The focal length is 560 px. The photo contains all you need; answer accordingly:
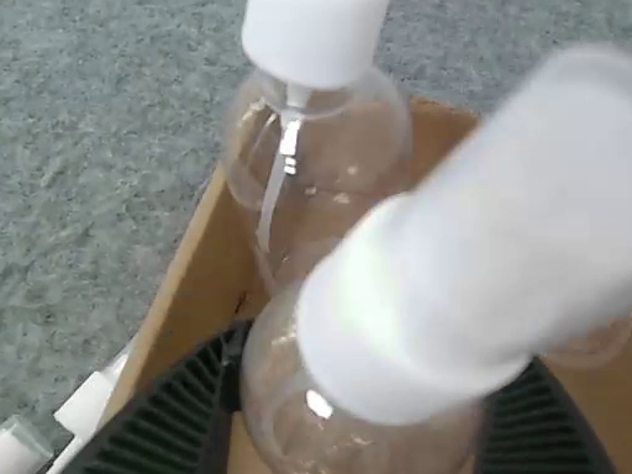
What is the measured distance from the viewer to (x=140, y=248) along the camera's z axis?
214mm

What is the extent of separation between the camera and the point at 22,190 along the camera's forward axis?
0.230m

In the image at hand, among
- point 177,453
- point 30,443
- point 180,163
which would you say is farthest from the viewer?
point 180,163

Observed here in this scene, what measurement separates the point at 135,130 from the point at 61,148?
32 millimetres

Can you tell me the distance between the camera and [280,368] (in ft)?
0.335

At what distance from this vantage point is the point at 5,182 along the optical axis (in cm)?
23.3

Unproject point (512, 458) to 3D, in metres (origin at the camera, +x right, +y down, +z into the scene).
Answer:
(0.031, 0.035, 0.087)

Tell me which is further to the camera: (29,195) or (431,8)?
(431,8)

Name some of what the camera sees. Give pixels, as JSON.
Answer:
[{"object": "cardboard box", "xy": [178, 305]}]

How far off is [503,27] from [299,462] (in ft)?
0.931

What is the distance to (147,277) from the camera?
0.685 ft

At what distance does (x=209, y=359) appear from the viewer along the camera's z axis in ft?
0.375

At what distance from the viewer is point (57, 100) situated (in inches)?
10.14

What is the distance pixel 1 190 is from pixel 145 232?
0.066 metres

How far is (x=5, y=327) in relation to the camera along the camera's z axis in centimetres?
20.1

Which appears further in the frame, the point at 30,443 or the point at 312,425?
the point at 30,443

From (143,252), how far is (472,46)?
21.0cm

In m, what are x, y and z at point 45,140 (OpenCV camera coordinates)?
(-0.118, -0.042, 0.245)
